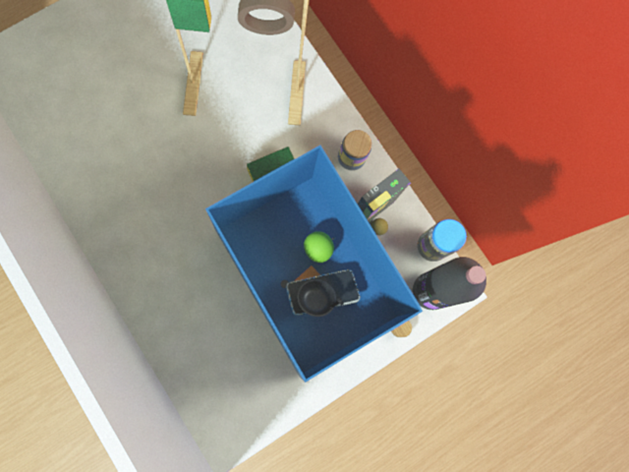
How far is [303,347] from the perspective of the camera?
1.35 meters

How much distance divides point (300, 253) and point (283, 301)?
4.56 inches

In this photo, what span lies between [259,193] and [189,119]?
0.30m

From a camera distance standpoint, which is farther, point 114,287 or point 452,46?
point 452,46

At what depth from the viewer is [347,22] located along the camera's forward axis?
2.09m

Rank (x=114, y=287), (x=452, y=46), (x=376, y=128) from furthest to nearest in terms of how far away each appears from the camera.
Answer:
1. (x=376, y=128)
2. (x=452, y=46)
3. (x=114, y=287)

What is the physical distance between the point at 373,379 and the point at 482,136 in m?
0.88

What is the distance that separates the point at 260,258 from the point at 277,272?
51 millimetres

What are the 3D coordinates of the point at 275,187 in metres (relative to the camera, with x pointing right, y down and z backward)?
(-0.084, -0.105, -1.314)

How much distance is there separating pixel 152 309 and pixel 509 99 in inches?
38.60

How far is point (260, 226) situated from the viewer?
1398 millimetres

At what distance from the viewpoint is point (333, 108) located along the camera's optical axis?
146.5 centimetres

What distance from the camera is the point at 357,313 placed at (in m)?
1.38

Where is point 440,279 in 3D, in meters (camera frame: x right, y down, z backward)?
(0.238, 0.083, -1.170)

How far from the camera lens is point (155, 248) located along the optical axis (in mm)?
1374

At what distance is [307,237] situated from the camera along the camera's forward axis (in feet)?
4.45

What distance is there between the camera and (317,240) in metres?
1.33

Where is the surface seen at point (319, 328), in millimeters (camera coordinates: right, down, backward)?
(12, 207, -1365)

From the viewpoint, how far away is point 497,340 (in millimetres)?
2129

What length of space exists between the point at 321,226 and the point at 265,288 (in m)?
0.19

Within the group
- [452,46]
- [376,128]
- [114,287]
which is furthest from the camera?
[376,128]
